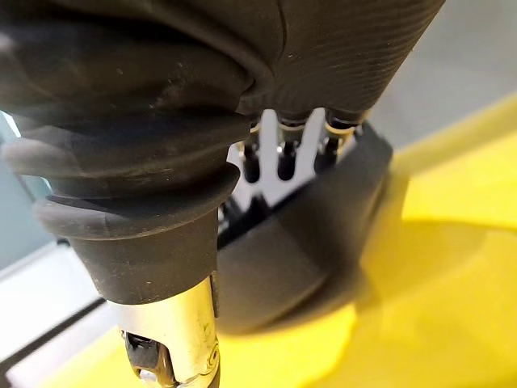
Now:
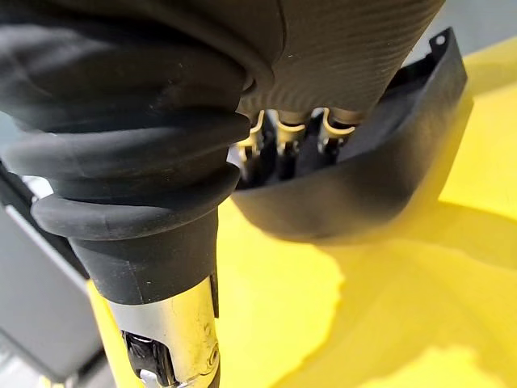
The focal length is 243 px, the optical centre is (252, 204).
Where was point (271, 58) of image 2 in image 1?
on the gripper
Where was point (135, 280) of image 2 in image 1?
on the gripper
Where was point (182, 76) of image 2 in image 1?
on the gripper
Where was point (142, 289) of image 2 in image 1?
on the gripper
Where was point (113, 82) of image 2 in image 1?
on the gripper
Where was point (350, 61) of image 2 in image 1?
on the gripper
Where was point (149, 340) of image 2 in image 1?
on the gripper
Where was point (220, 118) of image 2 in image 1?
on the gripper
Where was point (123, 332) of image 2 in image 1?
on the gripper
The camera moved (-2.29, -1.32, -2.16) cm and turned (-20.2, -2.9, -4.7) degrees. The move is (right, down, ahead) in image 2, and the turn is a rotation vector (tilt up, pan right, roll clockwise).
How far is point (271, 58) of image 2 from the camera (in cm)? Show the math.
Match in image 1: it moves with the camera, so can't triangulate
Estimated depth ≈ 6.6 cm
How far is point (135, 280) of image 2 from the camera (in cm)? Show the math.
Match in image 1: it moves with the camera, so can't triangulate
Estimated depth ≈ 6.7 cm
